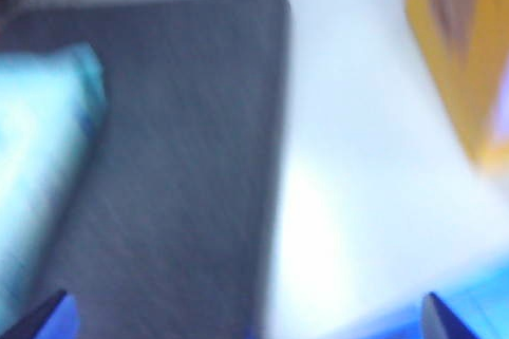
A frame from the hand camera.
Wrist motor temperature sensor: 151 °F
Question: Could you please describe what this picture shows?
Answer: This very blurry close-up shows a dark flat panel beside a shiny white surface, with a pale teal object on the left, an orange-yellow object at the top right, a bright blue object at the bottom right, and two gripper tips at the lower edges.

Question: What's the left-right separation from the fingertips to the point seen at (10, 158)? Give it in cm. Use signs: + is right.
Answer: -16.3

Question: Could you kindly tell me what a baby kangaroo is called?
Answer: a joey

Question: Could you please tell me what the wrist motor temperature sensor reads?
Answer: The wrist motor temperature sensor reads 151 °F.

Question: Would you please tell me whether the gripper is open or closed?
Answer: open

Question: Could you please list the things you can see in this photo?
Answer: dark flat panel, pale teal object, white surface, orange-yellow object, bright blue object, gripper tips

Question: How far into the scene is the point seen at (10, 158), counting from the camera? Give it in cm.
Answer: 29.2

